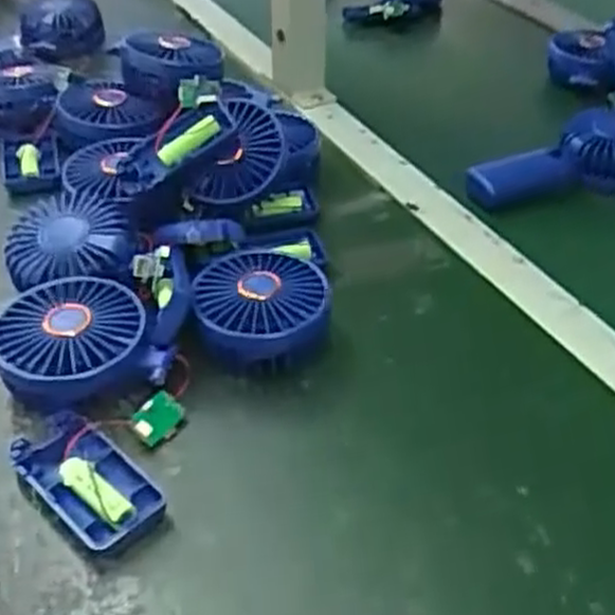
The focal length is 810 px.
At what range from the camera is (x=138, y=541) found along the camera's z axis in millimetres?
423

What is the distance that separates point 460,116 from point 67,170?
1.779ft

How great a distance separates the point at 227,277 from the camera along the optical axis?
1.712 feet

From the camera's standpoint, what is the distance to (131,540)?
1.384 ft

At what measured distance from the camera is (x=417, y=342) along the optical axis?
1.801ft

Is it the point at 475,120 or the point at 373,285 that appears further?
the point at 475,120

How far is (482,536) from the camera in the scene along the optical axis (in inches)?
16.74

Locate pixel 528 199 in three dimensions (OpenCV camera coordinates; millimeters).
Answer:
(190, -92, 679)

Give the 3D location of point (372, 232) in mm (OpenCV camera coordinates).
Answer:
(51, -59, 629)

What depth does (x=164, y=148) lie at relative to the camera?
58.7 centimetres

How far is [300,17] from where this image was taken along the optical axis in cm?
119.1

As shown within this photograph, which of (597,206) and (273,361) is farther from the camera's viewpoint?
(597,206)

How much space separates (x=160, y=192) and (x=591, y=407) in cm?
34.0

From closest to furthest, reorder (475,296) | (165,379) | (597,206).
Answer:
(165,379)
(475,296)
(597,206)

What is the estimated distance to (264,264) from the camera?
535 millimetres

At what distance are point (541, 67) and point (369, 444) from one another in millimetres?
675

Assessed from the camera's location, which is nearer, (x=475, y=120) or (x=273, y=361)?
(x=273, y=361)

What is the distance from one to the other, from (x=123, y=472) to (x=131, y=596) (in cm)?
6.8

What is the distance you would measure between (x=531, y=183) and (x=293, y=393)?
0.31 metres

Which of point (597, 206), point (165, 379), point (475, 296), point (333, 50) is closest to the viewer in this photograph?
point (165, 379)

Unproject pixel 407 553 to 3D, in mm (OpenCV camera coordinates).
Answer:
(51, 125, 417)

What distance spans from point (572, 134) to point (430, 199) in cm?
14.6

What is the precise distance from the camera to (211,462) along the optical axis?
46.5 cm
